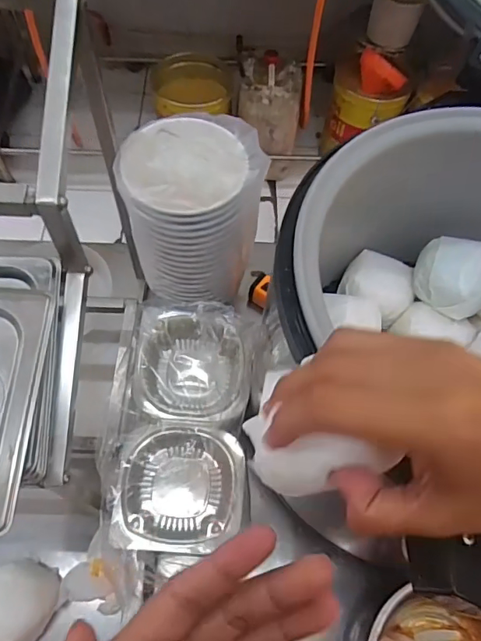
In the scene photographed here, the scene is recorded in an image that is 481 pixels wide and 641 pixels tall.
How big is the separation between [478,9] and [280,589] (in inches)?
18.87

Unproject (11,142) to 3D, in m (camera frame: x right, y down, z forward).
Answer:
(-0.930, -0.716, 1.952)

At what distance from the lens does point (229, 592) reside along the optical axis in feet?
0.624

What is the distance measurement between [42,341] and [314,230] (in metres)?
0.224

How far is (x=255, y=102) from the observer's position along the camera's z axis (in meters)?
1.661

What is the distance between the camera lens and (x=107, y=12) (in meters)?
1.994

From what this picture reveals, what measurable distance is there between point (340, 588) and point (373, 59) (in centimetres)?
173.2

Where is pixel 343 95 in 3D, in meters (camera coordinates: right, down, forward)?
(0.387, -0.840, 1.817)

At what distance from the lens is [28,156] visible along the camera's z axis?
2.012 metres

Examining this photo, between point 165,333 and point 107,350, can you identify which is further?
point 107,350

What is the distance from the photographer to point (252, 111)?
1.687 m

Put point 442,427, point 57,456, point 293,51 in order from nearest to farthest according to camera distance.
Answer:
point 442,427 < point 57,456 < point 293,51

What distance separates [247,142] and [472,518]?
421 millimetres

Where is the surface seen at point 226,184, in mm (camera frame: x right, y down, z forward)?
(-15, -136, 484)

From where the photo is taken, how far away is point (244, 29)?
203.8 cm

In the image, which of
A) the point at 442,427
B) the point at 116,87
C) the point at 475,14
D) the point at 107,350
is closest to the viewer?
the point at 442,427

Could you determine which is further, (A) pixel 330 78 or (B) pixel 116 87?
(B) pixel 116 87

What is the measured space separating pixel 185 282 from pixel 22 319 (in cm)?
22.7

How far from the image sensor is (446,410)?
0.561ft

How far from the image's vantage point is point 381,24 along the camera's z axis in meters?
1.783

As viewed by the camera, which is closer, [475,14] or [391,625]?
[475,14]

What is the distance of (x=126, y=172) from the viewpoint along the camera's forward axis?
19.06 inches

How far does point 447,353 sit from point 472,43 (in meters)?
0.369
